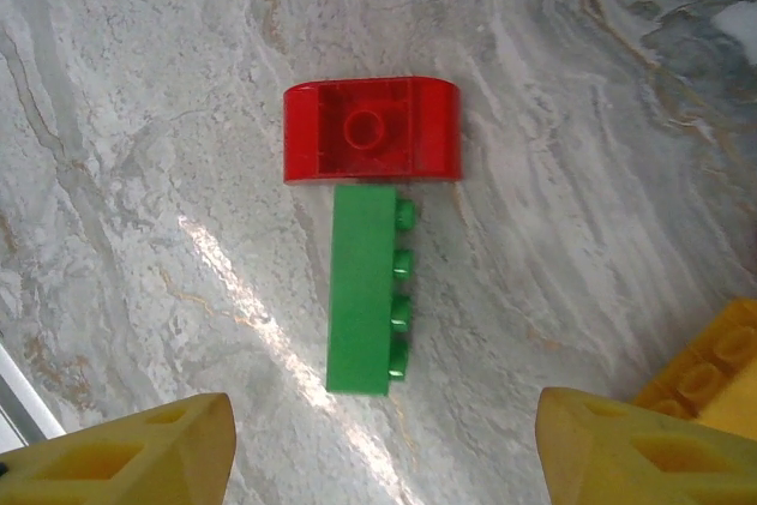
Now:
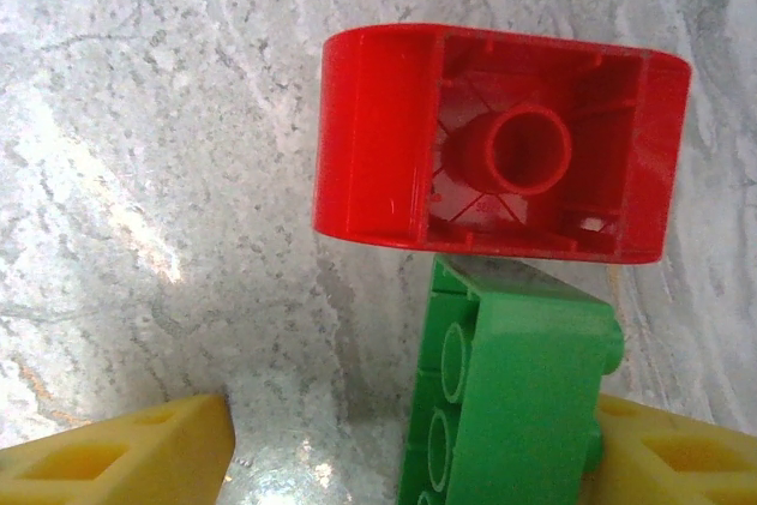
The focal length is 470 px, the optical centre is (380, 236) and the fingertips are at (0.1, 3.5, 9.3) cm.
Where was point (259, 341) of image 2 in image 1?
[268, 249]
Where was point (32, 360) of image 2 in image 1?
[165, 266]
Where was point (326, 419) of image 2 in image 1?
[304, 292]
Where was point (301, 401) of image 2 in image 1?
[290, 281]
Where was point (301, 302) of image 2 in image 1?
[287, 227]
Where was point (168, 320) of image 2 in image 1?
[225, 242]
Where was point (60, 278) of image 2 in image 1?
[177, 223]
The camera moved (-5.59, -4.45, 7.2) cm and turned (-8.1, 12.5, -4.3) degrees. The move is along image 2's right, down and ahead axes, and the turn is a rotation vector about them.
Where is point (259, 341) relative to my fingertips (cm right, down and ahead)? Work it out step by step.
Same point in image 1: (268, 249)
Lens distortion: small
Without the rotation = (268, 249) rotated by (8.1, -12.5, 4.3) degrees = (152, 167)
Shift in y = 167 - 341 = -174 px
Pixels from centre = 167 - 236 = -69 px
Depth = (focal length * move down - pixels from centre * move ahead) / shift = (470 * (-4.45) - (-69) * 7.2) / (-174) = (-2091.5 - (-496.8)) / (-174) = -1594.7 / (-174) = 9.2 cm
Right of the camera = (x - centre x) * depth / focal length = (259 - 380) * 9.2 / 470 = -2.4 cm
Down from the camera = (y - centre y) * depth / focal length = (341 - 236) * 9.2 / 470 = 2.1 cm
Offset = (right, down, depth) - fingertips = (-2.4, 2.1, 9.2) - (0.1, 3.5, 9.3) = (-2.5, -1.4, -0.1) cm
Would the fingertips close on that exact spot? maybe
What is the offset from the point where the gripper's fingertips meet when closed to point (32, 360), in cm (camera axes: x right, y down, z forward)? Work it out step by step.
Same point in image 1: (165, 266)
Lens distortion: small
Without the rotation = (165, 266) rotated by (8.1, -12.5, 4.3) degrees = (24, 176)
Shift in y = 176 - 360 = -184 px
Pixels from centre = 176 - 236 = -60 px
Depth = (focal length * move down - pixels from centre * move ahead) / shift = (470 * (-4.45) - (-60) * 7.2) / (-184) = (-2091.5 - (-432)) / (-184) = -1659.5 / (-184) = 9.0 cm
Right of the camera = (x - centre x) * depth / focal length = (32 - 380) * 9.0 / 470 = -6.7 cm
Down from the camera = (y - centre y) * depth / focal length = (360 - 236) * 9.0 / 470 = 2.4 cm
Offset = (right, down, depth) - fingertips = (-6.7, 2.4, 9.0) - (0.1, 3.5, 9.3) = (-6.8, -1.1, -0.3) cm
Would the fingertips close on that exact spot? no
